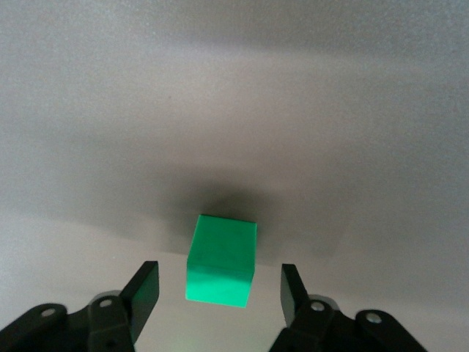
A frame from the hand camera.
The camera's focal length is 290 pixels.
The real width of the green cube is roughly 0.035 meters.
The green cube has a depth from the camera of 0.147 meters.
